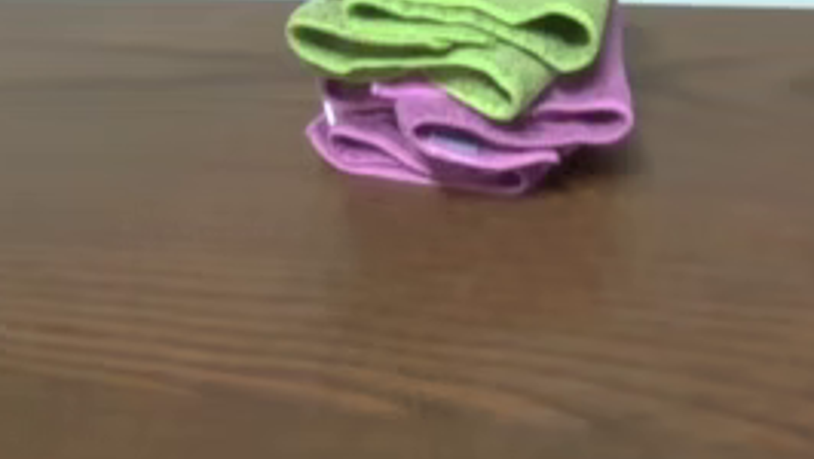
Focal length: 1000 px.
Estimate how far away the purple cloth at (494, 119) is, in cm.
44.3
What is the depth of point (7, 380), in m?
0.358
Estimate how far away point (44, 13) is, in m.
0.632
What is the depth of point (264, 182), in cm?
45.7
